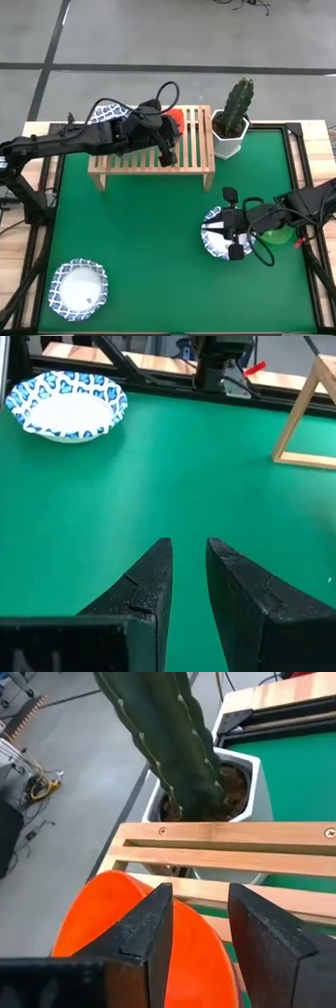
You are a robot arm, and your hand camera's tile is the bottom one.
gap fingertips the potted cactus @ (x=171, y=748):
18 centimetres
